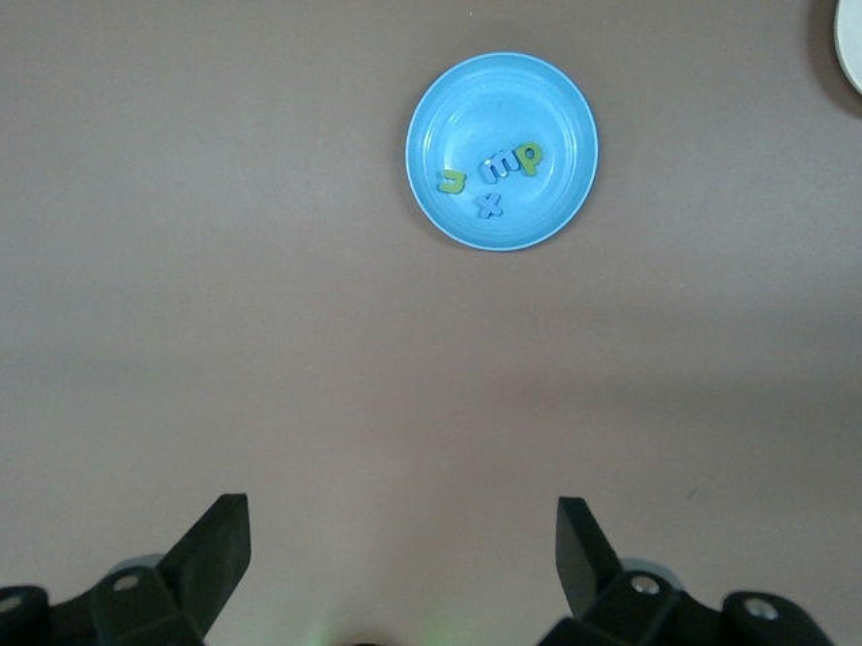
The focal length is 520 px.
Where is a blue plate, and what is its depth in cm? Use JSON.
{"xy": [501, 155], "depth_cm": 55.5}
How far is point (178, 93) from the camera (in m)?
0.568
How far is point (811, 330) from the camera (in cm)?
58.6
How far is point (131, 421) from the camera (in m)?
0.641
